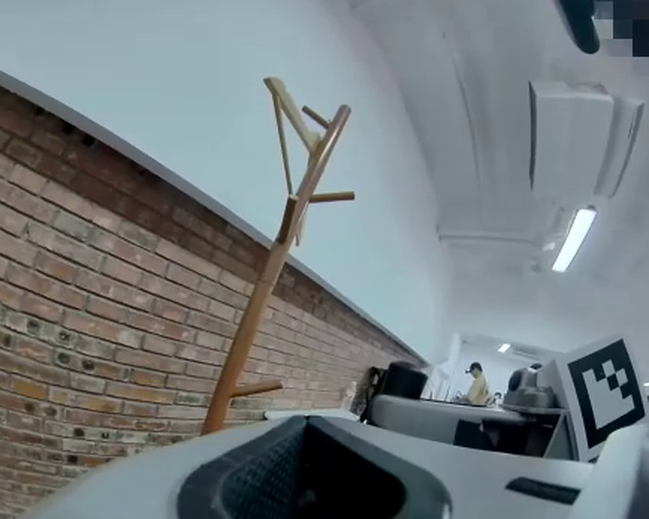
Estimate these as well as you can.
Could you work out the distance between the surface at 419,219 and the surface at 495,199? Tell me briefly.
Estimated: 110.4 centimetres.
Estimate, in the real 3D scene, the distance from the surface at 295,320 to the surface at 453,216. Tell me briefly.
I get 253.4 centimetres.
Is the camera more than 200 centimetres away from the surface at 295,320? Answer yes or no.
no
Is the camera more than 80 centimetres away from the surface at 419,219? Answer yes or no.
yes
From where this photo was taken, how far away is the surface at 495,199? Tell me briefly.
I'd estimate 226.4 centimetres.
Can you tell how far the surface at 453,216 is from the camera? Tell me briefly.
Maybe 268.6 centimetres.
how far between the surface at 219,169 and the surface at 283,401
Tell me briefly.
Roughly 106.9 centimetres.
